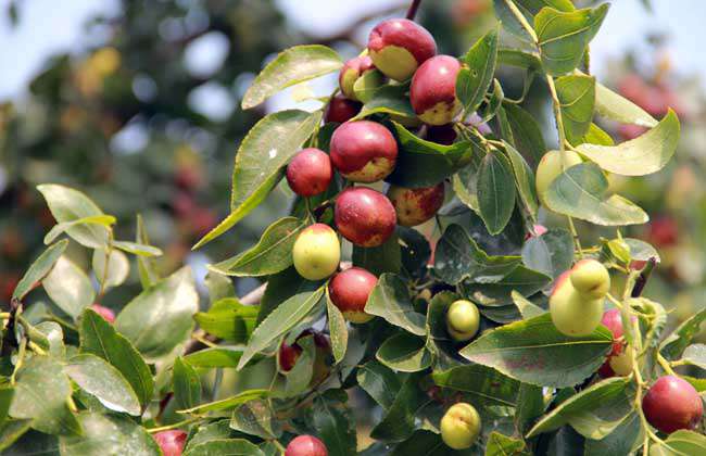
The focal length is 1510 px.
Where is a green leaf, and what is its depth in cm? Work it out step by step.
Pixel: (540, 352)
Edge pixels: (463, 349), (605, 355)
Apparent size = sqrt((605 - 463)**2 + (355 - 349)**2) = 142 px
Real size ~ 5.5 cm
Distance = focal length * real size / apparent size = 1510 * 5.5 / 142 = 58.5 cm
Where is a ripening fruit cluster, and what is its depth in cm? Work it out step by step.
Pixel: (374, 160)
Edge pixels: (332, 301), (417, 25)
Apparent size = sqrt((417 - 332)**2 + (301 - 25)**2) = 289 px
Real size ~ 12.2 cm
Distance = focal length * real size / apparent size = 1510 * 12.2 / 289 = 63.7 cm
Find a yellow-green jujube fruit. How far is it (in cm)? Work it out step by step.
Pixel: (574, 308)
Edge pixels: (556, 279), (591, 332)
Apparent size = sqrt((591 - 556)**2 + (332 - 279)**2) = 64 px
Real size ~ 2.3 cm
Distance = focal length * real size / apparent size = 1510 * 2.3 / 64 = 54.3 cm
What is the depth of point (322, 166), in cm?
64.3
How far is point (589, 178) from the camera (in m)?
0.605
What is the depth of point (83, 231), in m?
0.763
